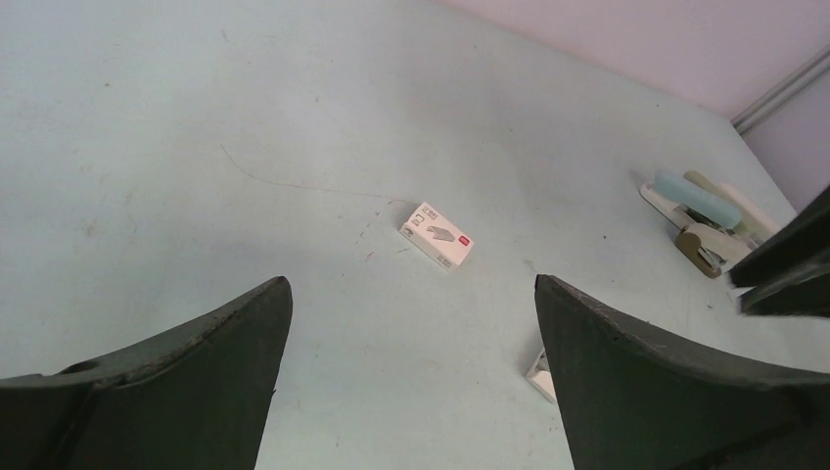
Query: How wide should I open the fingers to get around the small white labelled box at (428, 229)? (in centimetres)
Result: 3.2 cm
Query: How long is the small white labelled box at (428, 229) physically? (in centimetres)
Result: 5.3 cm
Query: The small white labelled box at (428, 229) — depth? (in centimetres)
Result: 33.4 cm
